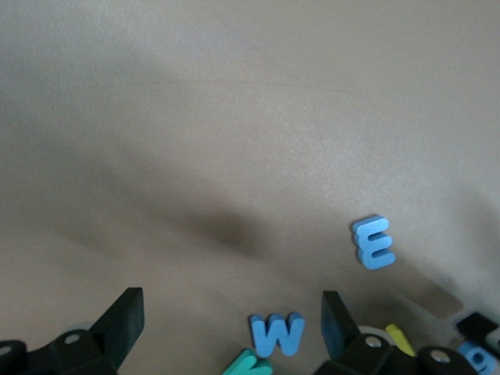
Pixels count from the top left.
In the pointing direction, the distance still to close between the jaws and the blue letter seen at [280, 333] is 5 cm.
To center on the blue letter seen at [280, 333], the arm must translate right.
